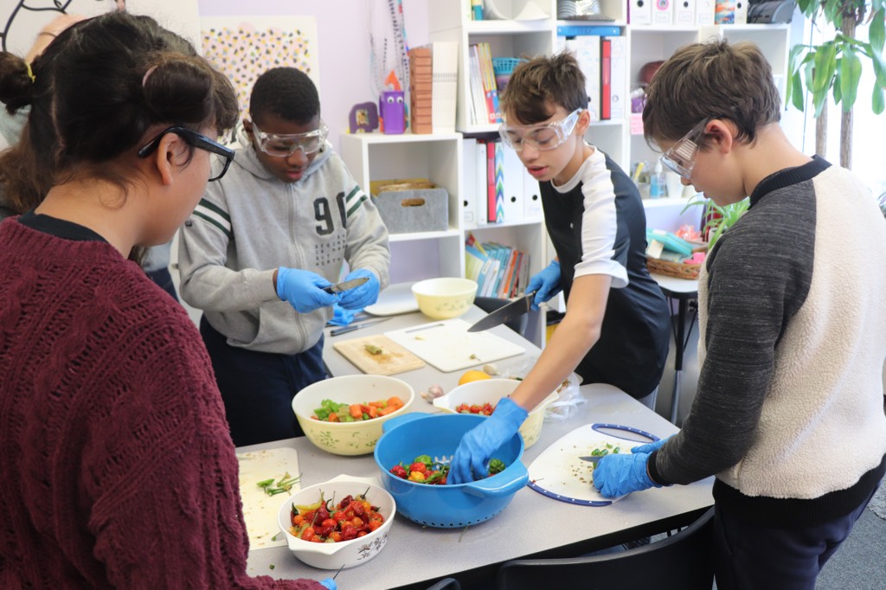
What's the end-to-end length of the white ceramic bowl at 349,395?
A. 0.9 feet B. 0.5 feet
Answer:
A.
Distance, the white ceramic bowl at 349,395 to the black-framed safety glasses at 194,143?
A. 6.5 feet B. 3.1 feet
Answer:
B.
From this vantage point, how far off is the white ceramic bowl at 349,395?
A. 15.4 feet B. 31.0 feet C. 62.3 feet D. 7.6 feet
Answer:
D.
